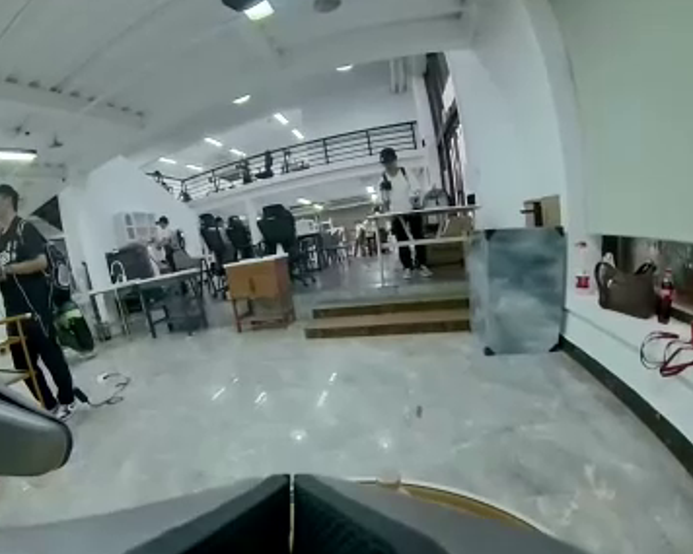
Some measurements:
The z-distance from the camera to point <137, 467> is 0.92 meters.
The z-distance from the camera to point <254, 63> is 2.71 meters.
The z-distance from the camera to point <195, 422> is 1.29 meters.
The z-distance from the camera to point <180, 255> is 3.74 meters.
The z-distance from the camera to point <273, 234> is 3.61 meters.
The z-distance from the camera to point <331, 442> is 1.11 meters.
